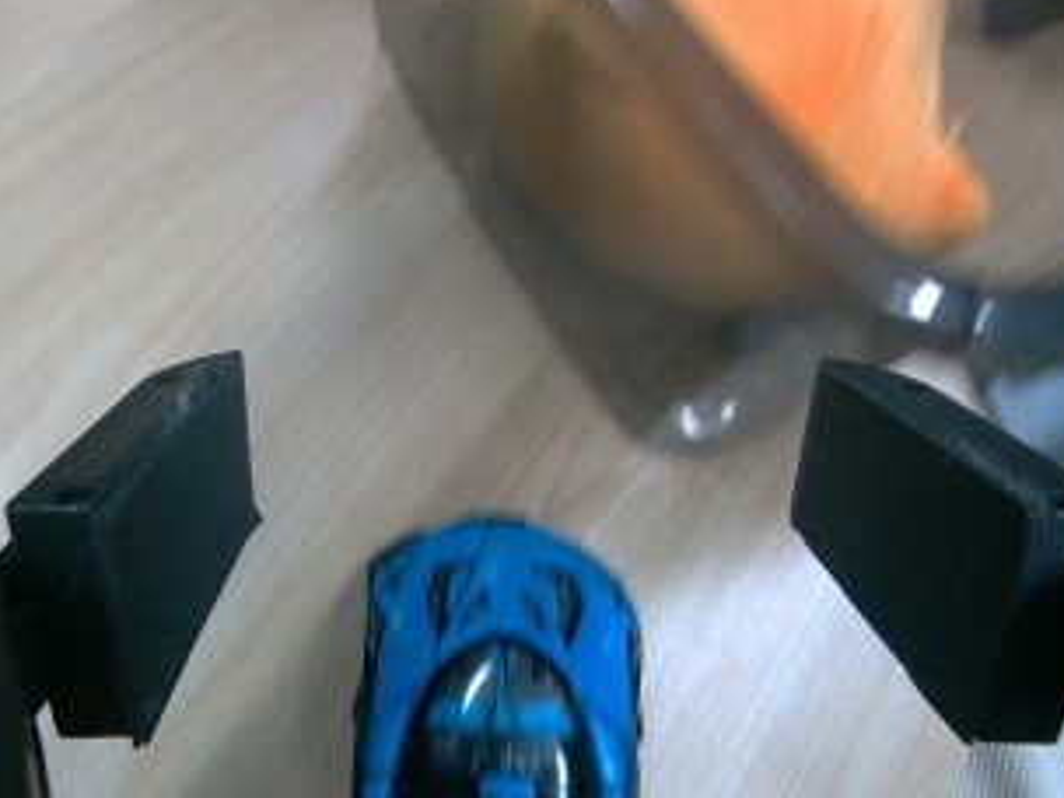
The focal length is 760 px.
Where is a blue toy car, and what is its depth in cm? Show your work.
Location: (498, 694)
Edges: (365, 658), (638, 658)
Apparent size = 638 − 365 = 273 px
Physical size ≈ 6.5 cm
Depth = focal length × physical size / apparent size = 760 × 6.5 / 273 = 18.1 cm
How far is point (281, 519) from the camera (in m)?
0.208
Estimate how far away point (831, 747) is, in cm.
19.8
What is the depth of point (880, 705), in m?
0.202
